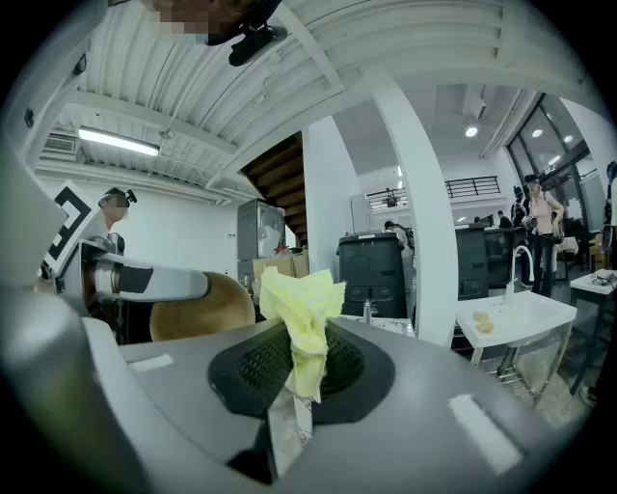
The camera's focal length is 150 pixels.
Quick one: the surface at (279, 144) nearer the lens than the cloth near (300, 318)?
no
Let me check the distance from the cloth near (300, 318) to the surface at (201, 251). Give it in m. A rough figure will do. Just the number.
3.7
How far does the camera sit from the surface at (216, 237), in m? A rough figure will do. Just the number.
3.2
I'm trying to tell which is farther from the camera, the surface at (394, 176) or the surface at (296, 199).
surface at (394, 176)
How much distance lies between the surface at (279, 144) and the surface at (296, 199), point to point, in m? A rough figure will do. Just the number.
1.0
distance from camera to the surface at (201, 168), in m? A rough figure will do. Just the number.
2.2
